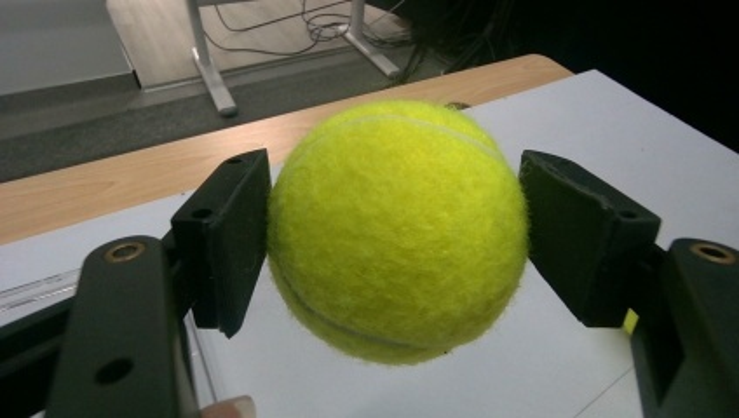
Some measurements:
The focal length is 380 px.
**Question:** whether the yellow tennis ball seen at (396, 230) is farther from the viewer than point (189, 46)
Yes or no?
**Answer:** No

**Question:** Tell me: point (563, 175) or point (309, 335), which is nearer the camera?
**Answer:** point (563, 175)

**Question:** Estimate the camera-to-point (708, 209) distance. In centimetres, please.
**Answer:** 39.3

